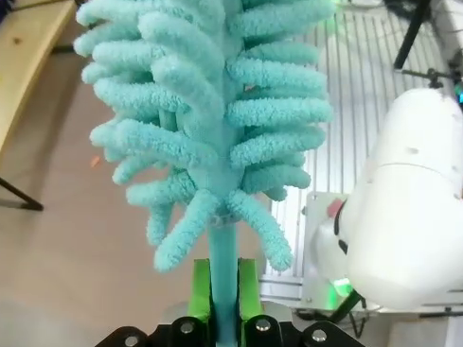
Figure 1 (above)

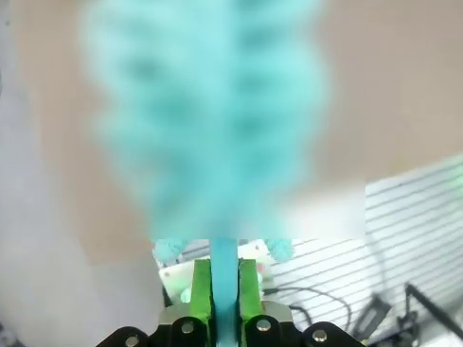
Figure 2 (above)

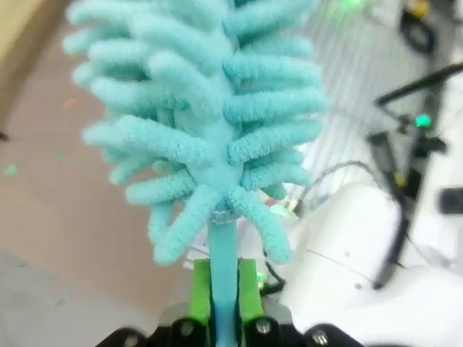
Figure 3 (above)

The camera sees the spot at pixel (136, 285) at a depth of 58.5 centimetres.
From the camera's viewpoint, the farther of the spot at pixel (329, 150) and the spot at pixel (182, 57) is the spot at pixel (329, 150).
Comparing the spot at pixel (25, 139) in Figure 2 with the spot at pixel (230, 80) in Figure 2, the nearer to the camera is the spot at pixel (230, 80) in Figure 2.
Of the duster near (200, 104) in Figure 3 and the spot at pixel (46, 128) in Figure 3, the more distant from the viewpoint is the spot at pixel (46, 128) in Figure 3.
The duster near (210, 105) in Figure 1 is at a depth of 8.8 centimetres.
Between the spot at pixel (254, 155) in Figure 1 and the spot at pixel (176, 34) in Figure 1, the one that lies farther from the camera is the spot at pixel (254, 155) in Figure 1.
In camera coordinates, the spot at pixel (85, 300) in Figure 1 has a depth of 51.3 centimetres.
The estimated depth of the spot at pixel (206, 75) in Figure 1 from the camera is 8.7 centimetres.
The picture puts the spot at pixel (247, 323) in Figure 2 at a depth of 10.5 centimetres.
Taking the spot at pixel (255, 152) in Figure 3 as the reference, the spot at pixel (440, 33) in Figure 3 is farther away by 85.1 centimetres.
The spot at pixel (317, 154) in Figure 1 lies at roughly 74.4 centimetres from the camera.
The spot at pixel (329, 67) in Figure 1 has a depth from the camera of 84.9 centimetres.
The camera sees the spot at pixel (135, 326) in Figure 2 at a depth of 157.2 centimetres.
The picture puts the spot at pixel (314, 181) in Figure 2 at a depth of 58.1 centimetres.
